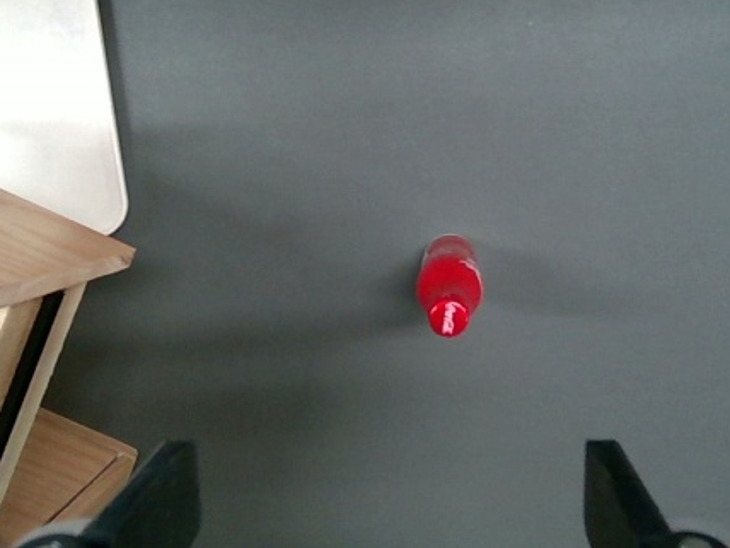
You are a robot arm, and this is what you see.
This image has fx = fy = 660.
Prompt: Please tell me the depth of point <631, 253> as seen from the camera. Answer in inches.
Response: Depth: 23.6 in.

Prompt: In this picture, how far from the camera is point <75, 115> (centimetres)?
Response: It's 63.3 cm away.

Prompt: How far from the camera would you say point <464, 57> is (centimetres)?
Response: It's roughly 57.7 cm from the lens.

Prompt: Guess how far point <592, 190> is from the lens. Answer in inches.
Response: That's 23.2 in.

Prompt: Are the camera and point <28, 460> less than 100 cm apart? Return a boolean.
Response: True

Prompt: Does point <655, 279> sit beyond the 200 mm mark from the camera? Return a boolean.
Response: True

